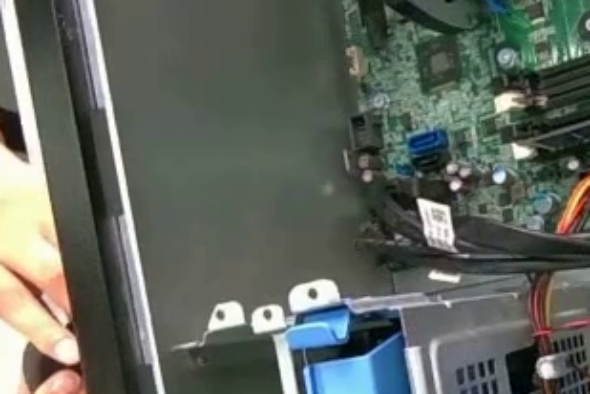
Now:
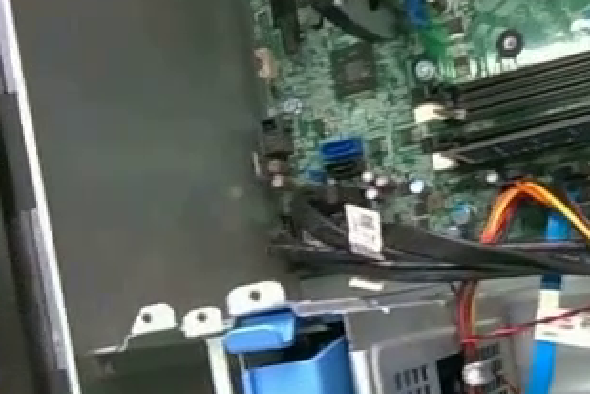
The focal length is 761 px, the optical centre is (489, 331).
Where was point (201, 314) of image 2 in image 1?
[266, 311]
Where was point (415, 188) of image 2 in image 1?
[498, 178]
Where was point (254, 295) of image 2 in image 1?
[312, 293]
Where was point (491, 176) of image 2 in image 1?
[572, 164]
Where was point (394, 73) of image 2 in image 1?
[477, 63]
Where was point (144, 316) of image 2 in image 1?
[217, 313]
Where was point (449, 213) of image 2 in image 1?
[533, 202]
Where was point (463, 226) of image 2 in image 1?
[546, 215]
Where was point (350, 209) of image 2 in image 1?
[421, 203]
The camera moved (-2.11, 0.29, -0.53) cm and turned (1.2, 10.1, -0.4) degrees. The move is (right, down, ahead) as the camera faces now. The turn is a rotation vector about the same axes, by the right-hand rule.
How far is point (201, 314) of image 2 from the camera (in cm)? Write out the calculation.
In image 1: (266, 311)
Lens distortion: small
Corrected for the turn = (266, 311) rotated by (-1.2, -10.1, 0.4) degrees = (111, 324)
Shift in x = 111 − 201 = -90 px
Pixels from centre = 111 − 489 = -378 px
Depth = (focal length × move right − pixels from centre × move ahead) / shift = (761 × (-2.11) − (-378) × (-0.53)) / (-90) = (-1605.71 − 200.34) / (-90) = -1806.05 / (-90) = 20.1 cm
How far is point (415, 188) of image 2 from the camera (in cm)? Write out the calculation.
In image 1: (498, 178)
Lens distortion: small
Corrected for the turn = (498, 178) rotated by (-1.2, -10.1, 0.4) degrees = (364, 192)
Shift in x = 364 − 415 = -51 px
Pixels from centre = 364 − 489 = -125 px
Depth = (focal length × move right − pixels from centre × move ahead) / shift = (761 × (-2.11) − (-125) × (-0.53)) / (-51) = (-1605.71 − 66.25) / (-51) = -1671.96 / (-51) = 32.8 cm
